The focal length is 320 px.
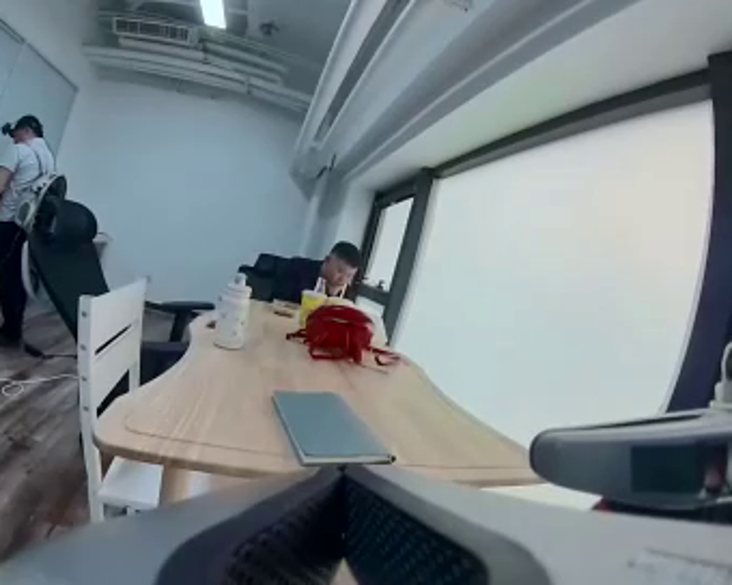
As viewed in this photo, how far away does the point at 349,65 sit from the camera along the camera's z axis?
1417 mm

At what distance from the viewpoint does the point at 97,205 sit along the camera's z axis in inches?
115.88

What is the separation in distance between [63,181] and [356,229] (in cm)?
230.1

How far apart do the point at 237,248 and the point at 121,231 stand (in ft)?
4.58

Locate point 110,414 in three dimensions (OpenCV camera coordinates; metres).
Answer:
(-0.347, 0.168, 0.351)

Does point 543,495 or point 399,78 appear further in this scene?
point 399,78

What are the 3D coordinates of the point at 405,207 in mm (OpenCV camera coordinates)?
(304, -639, 2409)

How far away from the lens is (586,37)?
0.66 metres

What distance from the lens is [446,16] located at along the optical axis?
37.85 inches

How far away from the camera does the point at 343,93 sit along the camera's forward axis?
6.732 feet

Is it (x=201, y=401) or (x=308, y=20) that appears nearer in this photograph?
(x=201, y=401)

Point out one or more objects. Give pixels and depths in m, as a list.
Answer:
- notebook (330, 426): 0.509 m

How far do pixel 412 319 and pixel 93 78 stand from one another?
447.2 cm

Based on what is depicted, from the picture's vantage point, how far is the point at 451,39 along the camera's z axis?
3.641 ft

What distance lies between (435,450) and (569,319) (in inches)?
28.50

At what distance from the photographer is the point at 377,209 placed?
9.248 ft

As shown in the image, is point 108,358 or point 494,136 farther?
point 494,136

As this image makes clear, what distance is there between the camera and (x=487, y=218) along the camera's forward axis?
4.957 ft
